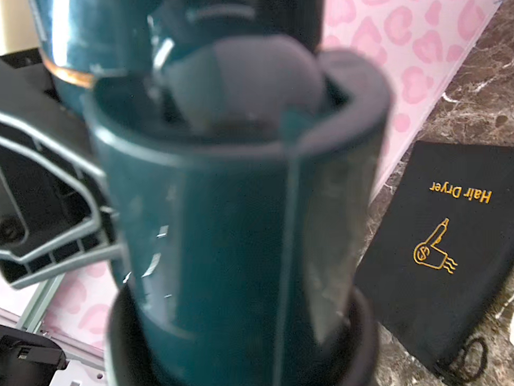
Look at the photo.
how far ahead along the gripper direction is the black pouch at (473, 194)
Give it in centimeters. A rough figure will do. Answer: 31 centimeters
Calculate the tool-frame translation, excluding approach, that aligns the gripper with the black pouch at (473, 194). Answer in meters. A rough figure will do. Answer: Right 0.28 meters, then down 0.14 meters
